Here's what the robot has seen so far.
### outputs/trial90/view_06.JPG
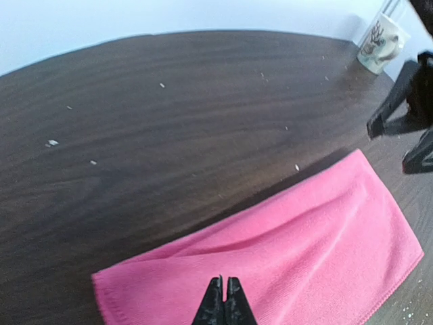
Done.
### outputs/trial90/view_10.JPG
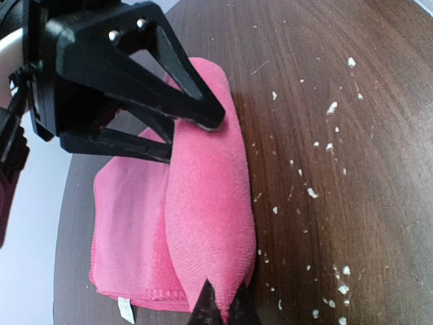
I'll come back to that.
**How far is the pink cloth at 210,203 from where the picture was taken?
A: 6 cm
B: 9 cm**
B

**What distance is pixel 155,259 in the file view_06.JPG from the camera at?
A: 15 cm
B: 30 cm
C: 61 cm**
A

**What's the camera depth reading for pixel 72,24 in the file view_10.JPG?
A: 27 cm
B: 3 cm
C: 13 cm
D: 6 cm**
D

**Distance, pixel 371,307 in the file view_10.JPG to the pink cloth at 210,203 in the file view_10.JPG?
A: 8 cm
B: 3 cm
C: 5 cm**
A

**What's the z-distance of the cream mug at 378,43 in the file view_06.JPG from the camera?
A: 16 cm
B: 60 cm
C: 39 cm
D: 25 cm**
C

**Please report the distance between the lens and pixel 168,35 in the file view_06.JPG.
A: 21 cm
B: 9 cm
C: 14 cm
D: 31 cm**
D

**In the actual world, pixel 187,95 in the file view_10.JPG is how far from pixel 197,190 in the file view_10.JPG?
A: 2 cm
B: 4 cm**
B

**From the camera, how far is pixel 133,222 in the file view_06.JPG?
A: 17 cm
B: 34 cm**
A

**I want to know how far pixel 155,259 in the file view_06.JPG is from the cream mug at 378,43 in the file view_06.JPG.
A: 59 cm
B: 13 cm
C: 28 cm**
A

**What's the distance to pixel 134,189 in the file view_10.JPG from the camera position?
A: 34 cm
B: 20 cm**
B

